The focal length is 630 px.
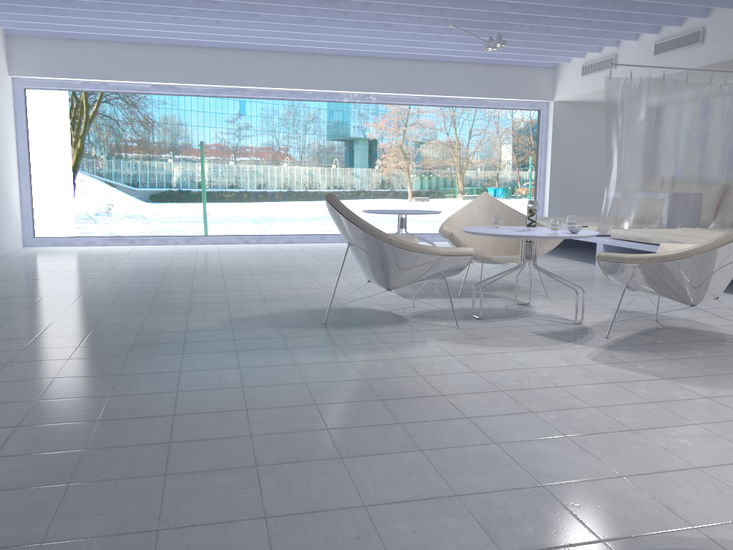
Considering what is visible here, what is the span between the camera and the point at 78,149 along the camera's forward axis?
9.24m

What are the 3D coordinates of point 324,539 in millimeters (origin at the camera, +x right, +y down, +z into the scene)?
(-96, 608, 1459)

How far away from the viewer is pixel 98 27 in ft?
23.4

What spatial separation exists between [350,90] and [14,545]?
753cm

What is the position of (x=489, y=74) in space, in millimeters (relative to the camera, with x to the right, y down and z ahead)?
(1699, -2752, 8732)

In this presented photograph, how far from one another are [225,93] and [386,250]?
547 centimetres

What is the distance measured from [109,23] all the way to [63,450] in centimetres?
619

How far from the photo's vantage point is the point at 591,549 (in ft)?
4.69

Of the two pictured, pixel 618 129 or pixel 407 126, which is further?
pixel 407 126

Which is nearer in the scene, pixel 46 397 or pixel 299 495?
pixel 299 495

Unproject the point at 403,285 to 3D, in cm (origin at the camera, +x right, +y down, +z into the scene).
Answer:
(21, 6, 360)

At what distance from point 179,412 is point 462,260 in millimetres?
1808

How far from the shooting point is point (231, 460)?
1.87 metres

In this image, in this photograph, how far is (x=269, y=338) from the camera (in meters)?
3.34

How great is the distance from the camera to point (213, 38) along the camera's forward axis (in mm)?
7455

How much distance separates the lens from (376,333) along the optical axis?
3475mm

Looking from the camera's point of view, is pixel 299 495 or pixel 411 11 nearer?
pixel 299 495

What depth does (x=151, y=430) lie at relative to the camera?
6.84 feet

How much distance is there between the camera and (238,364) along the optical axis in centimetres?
285

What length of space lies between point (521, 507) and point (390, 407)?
78cm

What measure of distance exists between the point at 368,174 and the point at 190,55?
3.52m

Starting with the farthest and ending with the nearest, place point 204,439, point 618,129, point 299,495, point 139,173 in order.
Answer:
point 139,173
point 618,129
point 204,439
point 299,495

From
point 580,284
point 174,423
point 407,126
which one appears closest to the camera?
point 174,423
